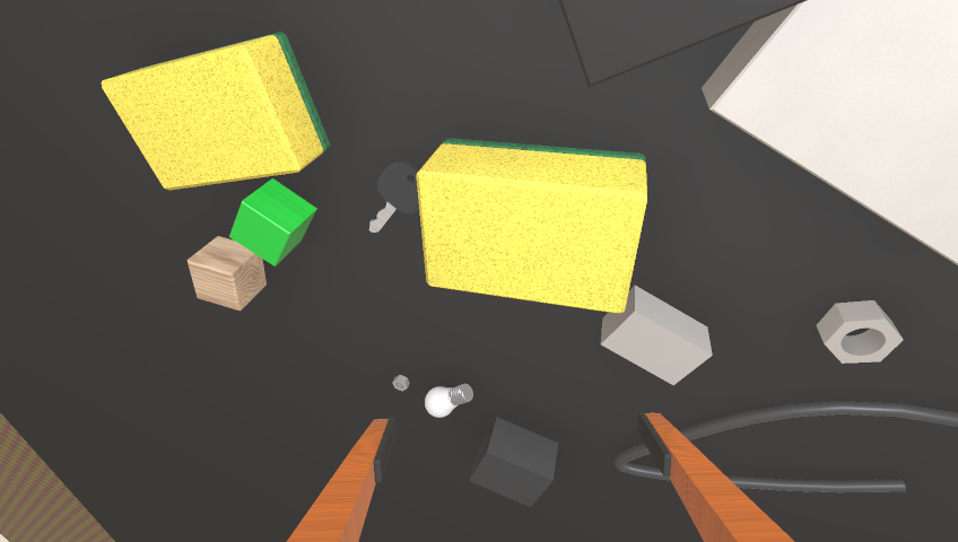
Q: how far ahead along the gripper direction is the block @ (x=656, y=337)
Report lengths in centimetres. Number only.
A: 6.7
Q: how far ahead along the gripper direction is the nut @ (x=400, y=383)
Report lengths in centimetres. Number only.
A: 15.7
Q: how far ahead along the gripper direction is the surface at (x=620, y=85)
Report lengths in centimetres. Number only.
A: 4.9
